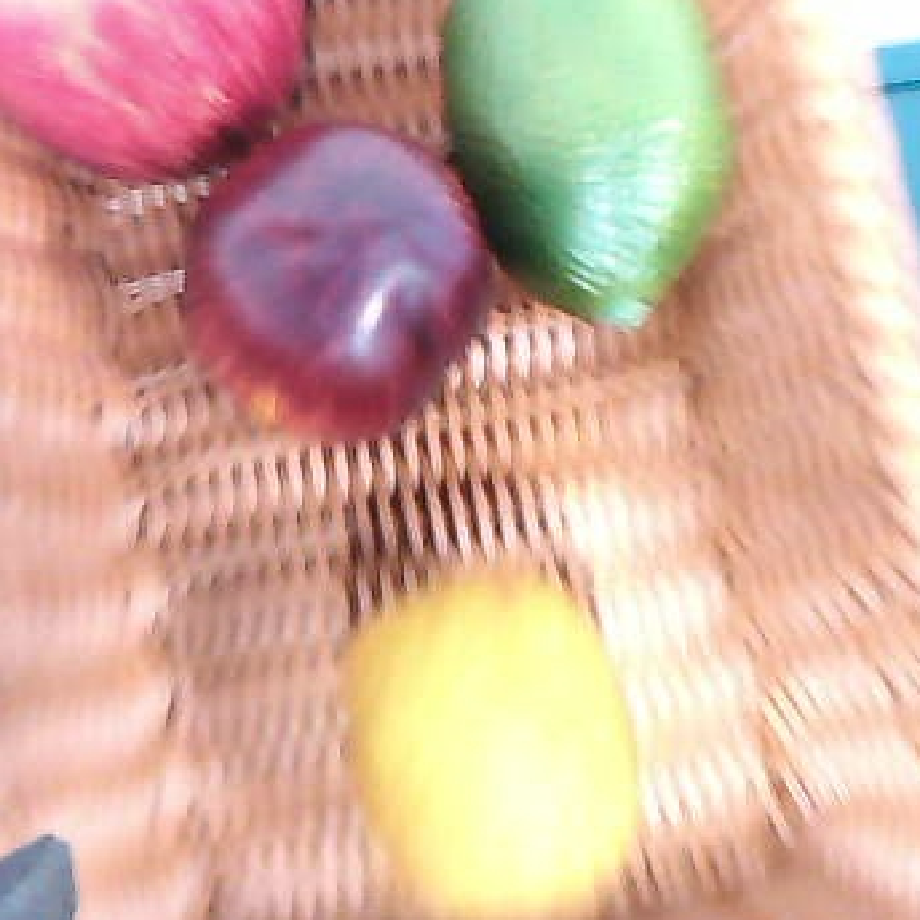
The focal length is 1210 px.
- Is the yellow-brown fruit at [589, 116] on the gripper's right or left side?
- Right.
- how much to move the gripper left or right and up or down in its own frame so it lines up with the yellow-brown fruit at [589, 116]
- 1.0cm to the right and 7.1cm up.
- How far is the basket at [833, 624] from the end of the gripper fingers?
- 14.2cm.
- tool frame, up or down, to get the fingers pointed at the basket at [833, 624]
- Down.
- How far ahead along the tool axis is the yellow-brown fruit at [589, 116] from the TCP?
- 13.8cm.
